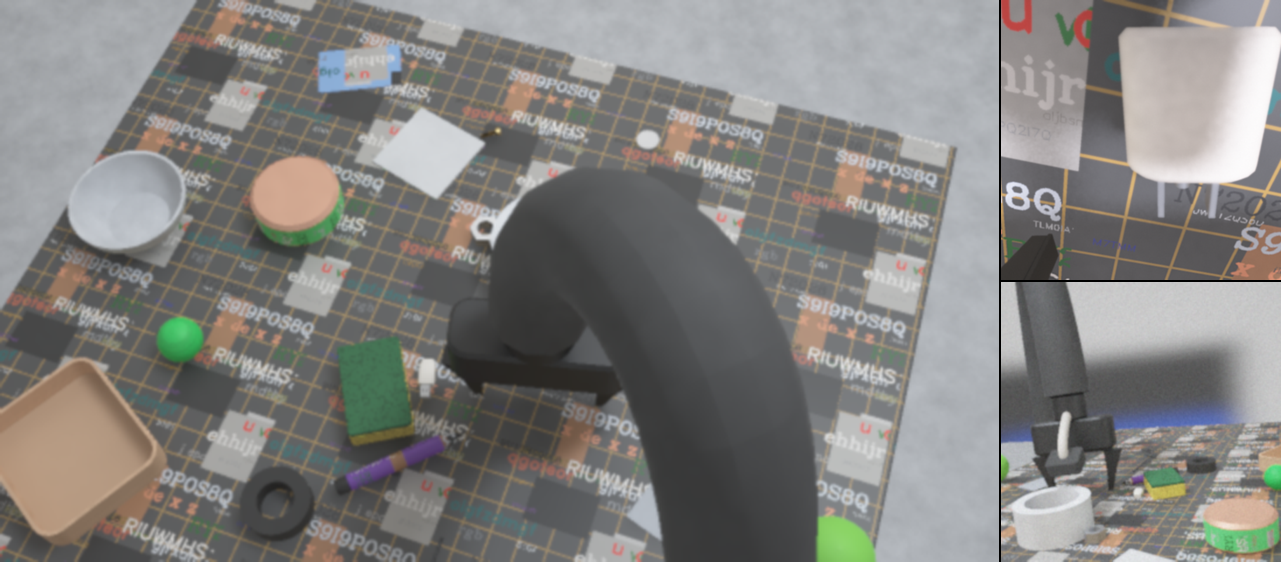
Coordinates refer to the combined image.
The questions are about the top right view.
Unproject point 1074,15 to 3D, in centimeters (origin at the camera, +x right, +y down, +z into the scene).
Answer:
(-1.8, -3.4, 6.5)

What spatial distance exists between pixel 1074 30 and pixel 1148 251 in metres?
0.089

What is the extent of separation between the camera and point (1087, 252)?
0.105m

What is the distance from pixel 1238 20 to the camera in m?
0.061

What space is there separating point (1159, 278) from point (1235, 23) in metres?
0.109

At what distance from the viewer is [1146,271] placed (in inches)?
4.24

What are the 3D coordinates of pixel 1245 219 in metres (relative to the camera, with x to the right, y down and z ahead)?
(0.041, 0.031, 0.090)

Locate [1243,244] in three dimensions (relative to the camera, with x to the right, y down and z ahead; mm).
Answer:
(43, 44, 96)

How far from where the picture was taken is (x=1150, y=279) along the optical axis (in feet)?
0.360

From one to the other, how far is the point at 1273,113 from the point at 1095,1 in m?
0.061

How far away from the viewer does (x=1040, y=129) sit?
8.1 centimetres

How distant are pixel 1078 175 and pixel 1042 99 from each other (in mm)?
30

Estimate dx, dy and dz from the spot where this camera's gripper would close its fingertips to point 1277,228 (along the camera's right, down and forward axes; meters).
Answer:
(0.038, -0.002, 0.005)

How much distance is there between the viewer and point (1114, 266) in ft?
0.353

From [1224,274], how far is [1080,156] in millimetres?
84

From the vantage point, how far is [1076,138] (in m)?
0.081

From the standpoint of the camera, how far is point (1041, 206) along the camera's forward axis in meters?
0.096

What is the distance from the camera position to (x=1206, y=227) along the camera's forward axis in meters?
0.093
